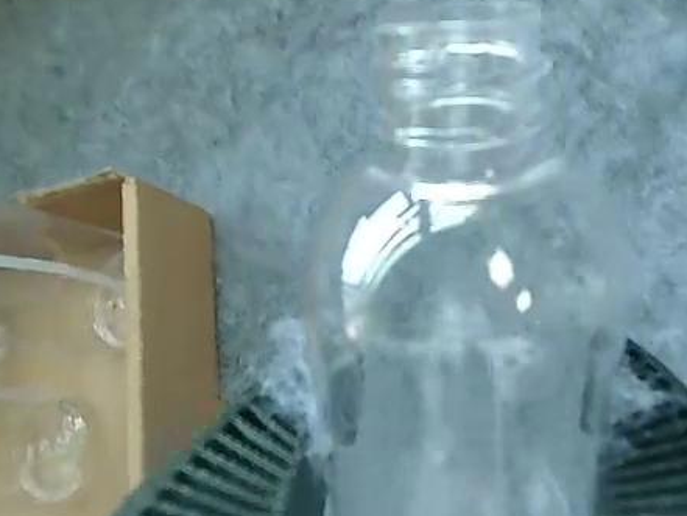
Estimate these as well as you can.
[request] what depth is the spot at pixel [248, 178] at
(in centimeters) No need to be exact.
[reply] Around 25 cm.
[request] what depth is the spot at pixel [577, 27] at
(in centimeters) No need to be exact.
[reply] Around 21 cm.
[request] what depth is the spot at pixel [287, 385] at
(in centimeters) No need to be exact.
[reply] Around 11 cm.
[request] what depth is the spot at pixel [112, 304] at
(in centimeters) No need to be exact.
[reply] Around 26 cm.
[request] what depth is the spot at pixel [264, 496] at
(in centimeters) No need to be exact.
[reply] Around 10 cm.
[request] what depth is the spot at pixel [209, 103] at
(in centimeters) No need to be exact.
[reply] Around 27 cm.
